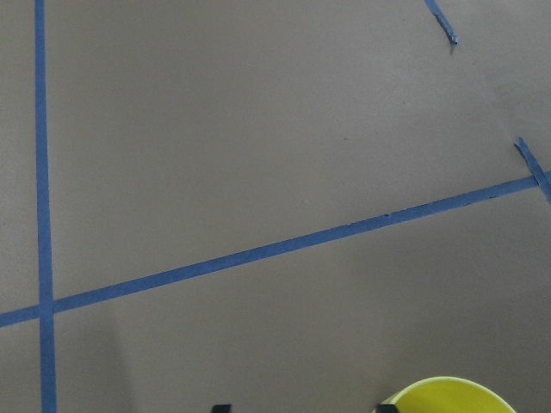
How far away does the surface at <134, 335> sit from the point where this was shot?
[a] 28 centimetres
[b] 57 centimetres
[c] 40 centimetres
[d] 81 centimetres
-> a
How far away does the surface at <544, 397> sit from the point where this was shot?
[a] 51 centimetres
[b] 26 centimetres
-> b
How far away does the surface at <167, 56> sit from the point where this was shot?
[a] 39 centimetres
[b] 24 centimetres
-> a
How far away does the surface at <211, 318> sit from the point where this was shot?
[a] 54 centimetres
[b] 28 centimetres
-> b
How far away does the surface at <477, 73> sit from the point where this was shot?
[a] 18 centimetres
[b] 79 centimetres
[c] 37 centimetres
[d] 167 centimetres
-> c
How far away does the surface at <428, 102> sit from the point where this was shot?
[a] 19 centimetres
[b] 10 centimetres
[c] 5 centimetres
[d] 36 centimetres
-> d
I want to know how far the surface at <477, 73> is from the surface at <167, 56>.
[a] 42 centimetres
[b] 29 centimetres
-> b
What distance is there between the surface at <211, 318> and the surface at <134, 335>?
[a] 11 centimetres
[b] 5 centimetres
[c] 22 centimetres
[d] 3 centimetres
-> b
